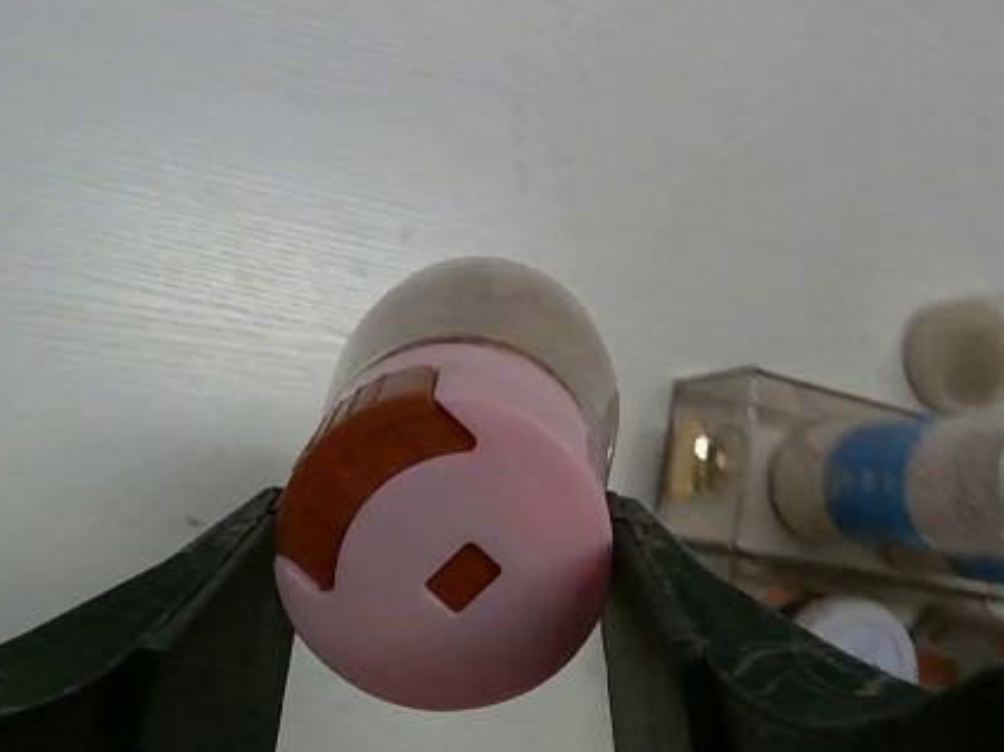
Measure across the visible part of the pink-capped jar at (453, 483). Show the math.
Real size: about 4.3 cm
Edges: (290, 477), (603, 489)
Size in pixels = sqrt((603 - 290)^2 + (489 - 477)^2) = 313 px
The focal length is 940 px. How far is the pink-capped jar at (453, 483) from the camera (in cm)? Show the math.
Distance from the camera = focal length * real size / size in pixels = 940 * 4.3 / 313 = 12.9 cm
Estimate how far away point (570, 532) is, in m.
0.128
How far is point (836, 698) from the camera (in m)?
0.069
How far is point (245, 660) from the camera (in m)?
0.118
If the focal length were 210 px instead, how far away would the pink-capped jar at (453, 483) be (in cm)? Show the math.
Distance from the camera = focal length * real size / size in pixels = 210 * 4.3 / 313 = 2.9 cm
